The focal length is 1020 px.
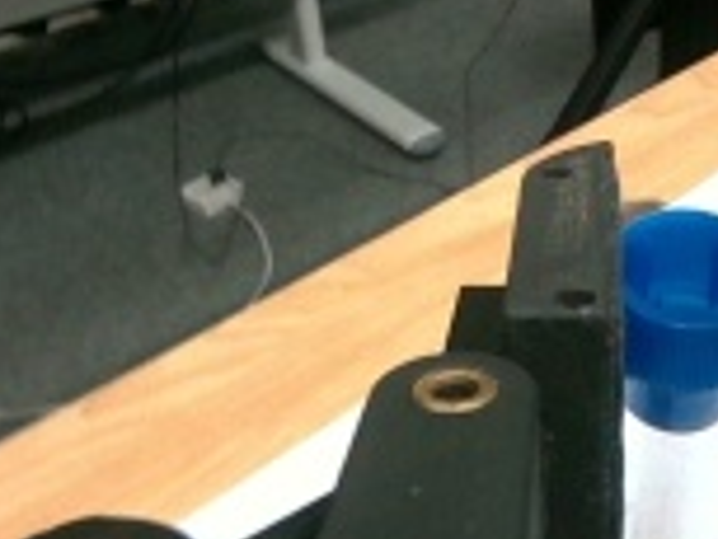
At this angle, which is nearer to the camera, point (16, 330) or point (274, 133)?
point (16, 330)

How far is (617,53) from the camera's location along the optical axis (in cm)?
150.4

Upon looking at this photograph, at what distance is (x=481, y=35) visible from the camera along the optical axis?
195.1 centimetres

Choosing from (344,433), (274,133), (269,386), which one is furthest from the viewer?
(274,133)

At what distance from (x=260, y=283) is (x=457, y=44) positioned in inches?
28.91

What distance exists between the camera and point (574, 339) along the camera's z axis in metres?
0.075

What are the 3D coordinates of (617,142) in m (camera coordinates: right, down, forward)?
(0.136, -0.067, 0.523)

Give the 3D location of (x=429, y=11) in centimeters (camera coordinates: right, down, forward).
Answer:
(14.4, -52.4, 206.4)

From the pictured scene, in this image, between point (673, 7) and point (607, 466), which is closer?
point (607, 466)

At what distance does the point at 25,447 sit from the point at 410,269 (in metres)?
0.164

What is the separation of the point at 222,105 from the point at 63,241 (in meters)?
0.400

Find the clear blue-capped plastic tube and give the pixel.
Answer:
(687, 321)

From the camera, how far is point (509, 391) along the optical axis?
0.070m

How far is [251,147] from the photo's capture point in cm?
172.7

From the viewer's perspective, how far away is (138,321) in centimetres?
142.0

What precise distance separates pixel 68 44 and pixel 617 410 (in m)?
2.128

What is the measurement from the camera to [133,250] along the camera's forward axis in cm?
154.6

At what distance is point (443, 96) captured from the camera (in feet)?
5.843
